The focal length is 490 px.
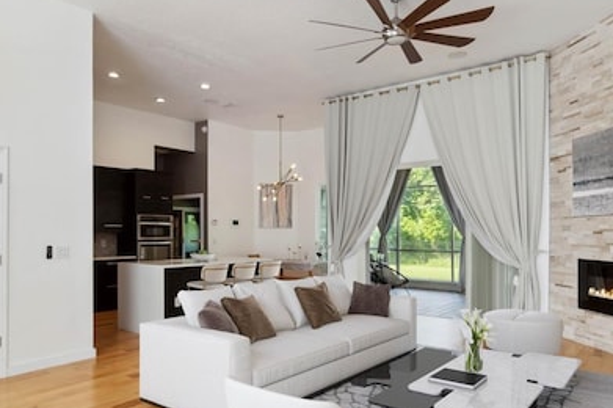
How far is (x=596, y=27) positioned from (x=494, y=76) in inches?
48.5

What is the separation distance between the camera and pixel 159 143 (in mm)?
9138

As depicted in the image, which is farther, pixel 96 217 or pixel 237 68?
pixel 96 217

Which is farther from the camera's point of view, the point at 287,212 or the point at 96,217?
the point at 287,212

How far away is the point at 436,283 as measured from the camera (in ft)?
33.9

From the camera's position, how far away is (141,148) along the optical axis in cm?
887

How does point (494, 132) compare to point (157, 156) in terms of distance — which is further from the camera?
point (157, 156)

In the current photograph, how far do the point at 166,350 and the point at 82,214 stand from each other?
6.86 feet

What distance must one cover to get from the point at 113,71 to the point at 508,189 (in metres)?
5.42

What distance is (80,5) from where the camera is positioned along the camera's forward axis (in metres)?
4.87

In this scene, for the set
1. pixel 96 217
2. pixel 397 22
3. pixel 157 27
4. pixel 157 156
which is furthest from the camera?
pixel 157 156

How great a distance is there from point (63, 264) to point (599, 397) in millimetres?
4944

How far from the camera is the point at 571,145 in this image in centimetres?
585

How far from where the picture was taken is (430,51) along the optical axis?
6091 mm

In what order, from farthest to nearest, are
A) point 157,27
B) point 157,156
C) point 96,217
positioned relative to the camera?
point 157,156, point 96,217, point 157,27

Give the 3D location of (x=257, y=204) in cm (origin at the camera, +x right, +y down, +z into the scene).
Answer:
(-105, 4, 1037)

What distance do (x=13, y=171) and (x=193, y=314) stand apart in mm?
2271

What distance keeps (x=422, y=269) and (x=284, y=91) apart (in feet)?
16.1

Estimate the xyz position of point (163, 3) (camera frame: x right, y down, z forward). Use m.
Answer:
(-1.37, -1.90, 4.78)

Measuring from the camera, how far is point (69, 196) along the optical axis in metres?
4.82

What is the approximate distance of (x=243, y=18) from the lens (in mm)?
5117

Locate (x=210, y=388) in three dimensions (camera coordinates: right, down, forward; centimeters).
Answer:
(-66, 126, 324)

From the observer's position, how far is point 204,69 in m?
6.65
